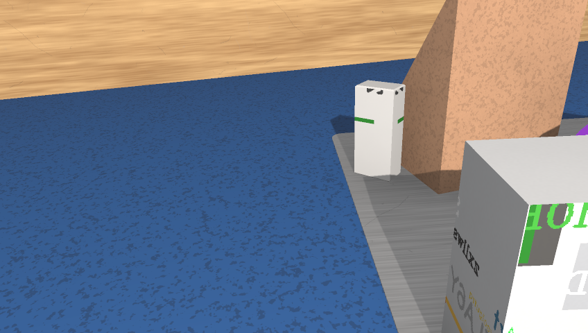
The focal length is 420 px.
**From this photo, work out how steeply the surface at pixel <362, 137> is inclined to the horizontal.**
Approximately 90 degrees.

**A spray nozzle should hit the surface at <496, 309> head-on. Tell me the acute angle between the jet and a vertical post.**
Approximately 90 degrees.

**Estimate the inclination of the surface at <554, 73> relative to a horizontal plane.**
Approximately 90 degrees.

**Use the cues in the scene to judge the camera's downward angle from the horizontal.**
Approximately 25 degrees.

